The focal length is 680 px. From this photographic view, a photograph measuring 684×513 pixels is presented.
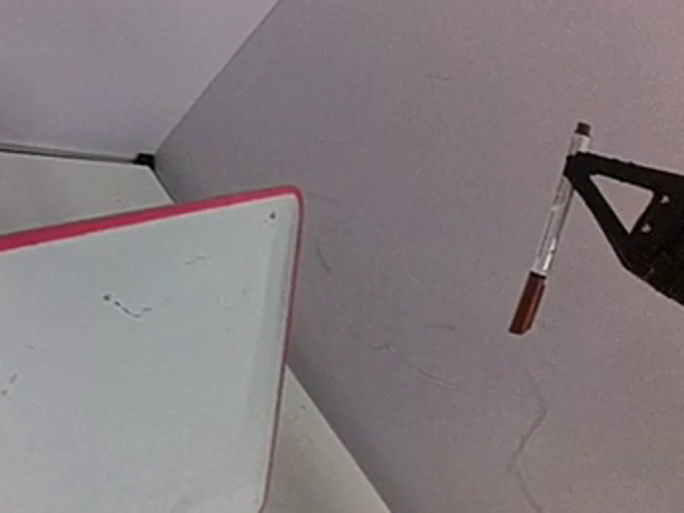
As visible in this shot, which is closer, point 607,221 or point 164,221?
point 164,221

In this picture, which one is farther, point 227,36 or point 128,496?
point 227,36

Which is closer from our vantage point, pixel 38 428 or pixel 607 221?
pixel 38 428

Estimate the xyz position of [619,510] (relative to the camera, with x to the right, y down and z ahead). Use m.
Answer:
(0.320, 0.280, 0.690)

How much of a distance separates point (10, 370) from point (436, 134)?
61.9 cm

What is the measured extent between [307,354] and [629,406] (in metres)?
0.406

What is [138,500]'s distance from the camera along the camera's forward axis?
373 mm

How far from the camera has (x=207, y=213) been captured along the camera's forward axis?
38.9 centimetres

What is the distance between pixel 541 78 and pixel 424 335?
1.070ft

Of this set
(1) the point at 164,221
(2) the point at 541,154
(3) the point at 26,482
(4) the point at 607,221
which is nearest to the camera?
(3) the point at 26,482

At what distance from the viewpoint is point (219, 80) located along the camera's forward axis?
0.930 m

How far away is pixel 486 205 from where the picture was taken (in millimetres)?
765

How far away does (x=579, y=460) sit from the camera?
71.2 cm

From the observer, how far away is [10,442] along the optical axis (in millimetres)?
263

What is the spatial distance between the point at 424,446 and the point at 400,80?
442 millimetres

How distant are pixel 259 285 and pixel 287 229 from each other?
0.051m

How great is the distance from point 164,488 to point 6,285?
204 millimetres

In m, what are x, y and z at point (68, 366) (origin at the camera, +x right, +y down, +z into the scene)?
(-0.126, 0.052, 0.294)

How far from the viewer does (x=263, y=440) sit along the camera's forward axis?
1.776ft

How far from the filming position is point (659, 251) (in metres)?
0.375

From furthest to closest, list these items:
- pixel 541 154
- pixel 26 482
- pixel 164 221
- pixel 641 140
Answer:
pixel 541 154, pixel 641 140, pixel 164 221, pixel 26 482

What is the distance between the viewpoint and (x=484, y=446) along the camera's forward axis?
76.2cm

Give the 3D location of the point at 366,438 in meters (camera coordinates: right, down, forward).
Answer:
(0.034, 0.225, 0.824)
